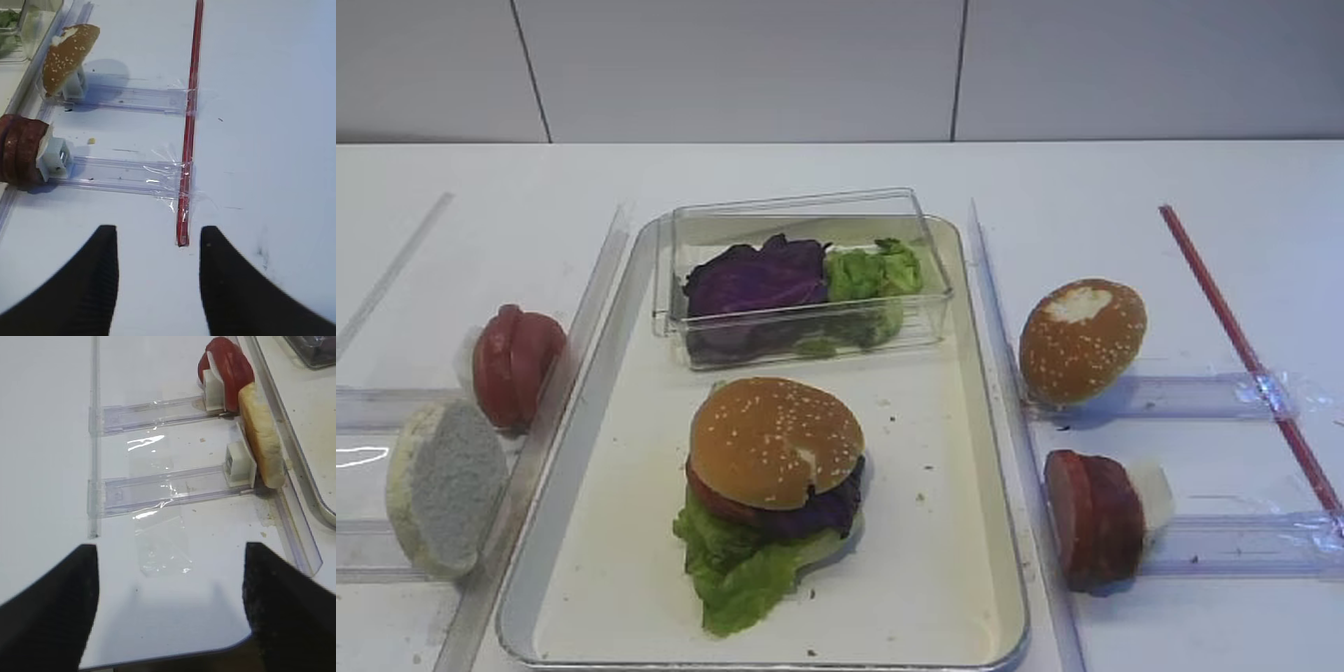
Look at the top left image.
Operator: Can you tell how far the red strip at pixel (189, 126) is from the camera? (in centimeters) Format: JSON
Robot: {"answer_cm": 38.0}
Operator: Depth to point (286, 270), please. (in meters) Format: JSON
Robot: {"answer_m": 0.293}
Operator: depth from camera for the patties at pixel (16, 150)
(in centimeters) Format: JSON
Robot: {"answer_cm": 28.9}
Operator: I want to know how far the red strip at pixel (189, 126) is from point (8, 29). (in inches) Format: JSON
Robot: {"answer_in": 9.8}
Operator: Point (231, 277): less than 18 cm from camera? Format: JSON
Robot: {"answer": true}
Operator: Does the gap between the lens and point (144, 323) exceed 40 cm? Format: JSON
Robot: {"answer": false}
